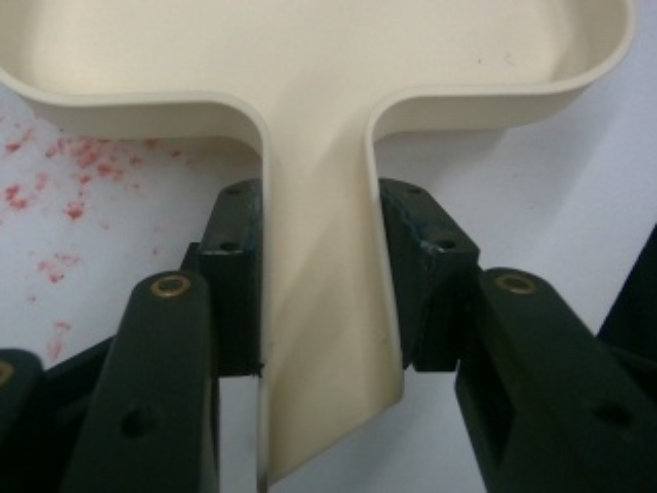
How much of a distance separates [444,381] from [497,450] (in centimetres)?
7.4

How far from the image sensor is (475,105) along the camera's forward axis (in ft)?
0.363

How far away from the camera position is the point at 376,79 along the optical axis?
0.134 metres

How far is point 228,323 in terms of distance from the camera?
0.075 meters

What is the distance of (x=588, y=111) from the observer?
15.7 centimetres

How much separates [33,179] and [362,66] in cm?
10.9

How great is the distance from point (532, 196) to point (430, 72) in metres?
0.053

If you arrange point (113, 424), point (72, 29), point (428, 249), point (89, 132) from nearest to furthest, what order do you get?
point (113, 424), point (428, 249), point (89, 132), point (72, 29)

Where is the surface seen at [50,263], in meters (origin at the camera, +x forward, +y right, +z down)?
(0.132, -0.087, 0.005)

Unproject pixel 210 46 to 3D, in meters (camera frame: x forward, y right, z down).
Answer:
(0.135, -0.037, -0.062)

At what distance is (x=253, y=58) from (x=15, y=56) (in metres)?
0.066

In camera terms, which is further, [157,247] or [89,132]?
[157,247]

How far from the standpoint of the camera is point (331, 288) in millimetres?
103

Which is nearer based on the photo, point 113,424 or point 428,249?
point 113,424

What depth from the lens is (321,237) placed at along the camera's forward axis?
0.108m

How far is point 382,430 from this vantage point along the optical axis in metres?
0.135

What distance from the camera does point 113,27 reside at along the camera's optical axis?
5.32 inches

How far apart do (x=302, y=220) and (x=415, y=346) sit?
0.142 ft

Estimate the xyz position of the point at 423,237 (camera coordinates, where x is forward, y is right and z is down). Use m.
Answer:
(0.079, 0.016, -0.002)

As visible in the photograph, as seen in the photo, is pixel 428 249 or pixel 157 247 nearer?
pixel 428 249

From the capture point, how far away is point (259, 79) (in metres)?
0.132

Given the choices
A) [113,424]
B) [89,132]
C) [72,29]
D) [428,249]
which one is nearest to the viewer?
[113,424]

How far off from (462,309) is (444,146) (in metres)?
0.085
